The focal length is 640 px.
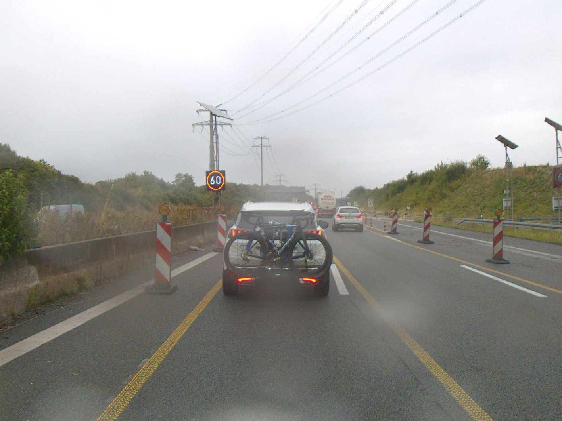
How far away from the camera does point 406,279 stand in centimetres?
1362

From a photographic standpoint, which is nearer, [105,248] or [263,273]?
[263,273]

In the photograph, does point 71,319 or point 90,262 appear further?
point 90,262

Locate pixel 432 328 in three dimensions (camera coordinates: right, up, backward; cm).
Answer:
(191, -142, -807)

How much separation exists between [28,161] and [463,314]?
2976 inches

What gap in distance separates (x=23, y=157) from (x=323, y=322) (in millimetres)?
76272

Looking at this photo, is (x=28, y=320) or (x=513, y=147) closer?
(x=28, y=320)

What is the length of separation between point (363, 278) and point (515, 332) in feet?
19.5

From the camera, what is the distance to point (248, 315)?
368 inches

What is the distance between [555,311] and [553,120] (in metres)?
29.3

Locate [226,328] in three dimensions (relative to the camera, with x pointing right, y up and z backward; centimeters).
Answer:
(-78, -162, -921)

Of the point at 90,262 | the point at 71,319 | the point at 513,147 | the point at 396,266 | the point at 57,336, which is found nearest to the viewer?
the point at 57,336

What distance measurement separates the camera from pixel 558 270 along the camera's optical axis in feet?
51.2

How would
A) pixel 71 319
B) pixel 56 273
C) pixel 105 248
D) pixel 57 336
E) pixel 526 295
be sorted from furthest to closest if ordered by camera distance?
pixel 105 248 → pixel 526 295 → pixel 56 273 → pixel 71 319 → pixel 57 336

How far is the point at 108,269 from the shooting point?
42.1 feet

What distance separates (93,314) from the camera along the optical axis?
353 inches

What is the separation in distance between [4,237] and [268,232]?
359cm

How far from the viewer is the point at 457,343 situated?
7162 millimetres

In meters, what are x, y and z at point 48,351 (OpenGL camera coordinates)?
(-2.43, -1.40, -6.73)

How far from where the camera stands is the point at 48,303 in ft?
31.6

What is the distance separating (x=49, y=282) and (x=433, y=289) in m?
6.75

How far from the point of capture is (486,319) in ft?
28.3

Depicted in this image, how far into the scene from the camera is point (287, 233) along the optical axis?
10.2 meters
